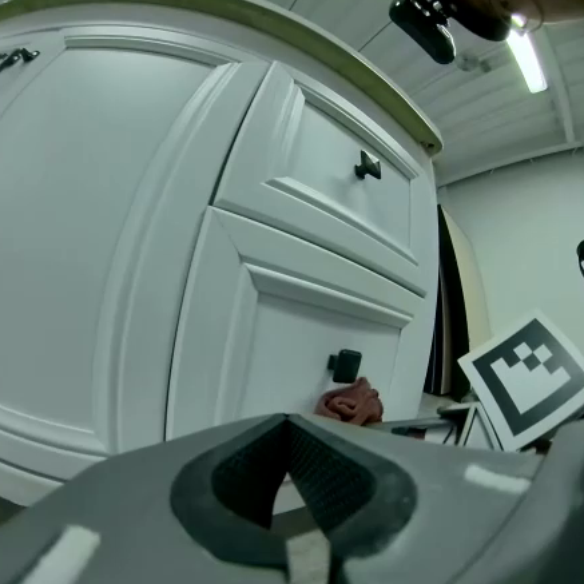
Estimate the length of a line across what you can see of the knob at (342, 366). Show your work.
True size ≈ 3.1 cm
Edge pixels: (339, 382), (347, 349)
Size in the image = sqrt((347 - 339)^2 + (382 - 349)^2) = 34 px
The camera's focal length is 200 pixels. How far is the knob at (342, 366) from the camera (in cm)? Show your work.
Depth = focal length * true size / size in the image = 200 * 3.1 / 34 = 18.2 cm
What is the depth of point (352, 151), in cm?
19.7
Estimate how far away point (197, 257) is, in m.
0.125
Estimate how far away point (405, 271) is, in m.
0.231
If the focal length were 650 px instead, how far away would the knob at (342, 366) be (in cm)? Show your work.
Depth = focal length * true size / size in the image = 650 * 3.1 / 34 = 59.3 cm
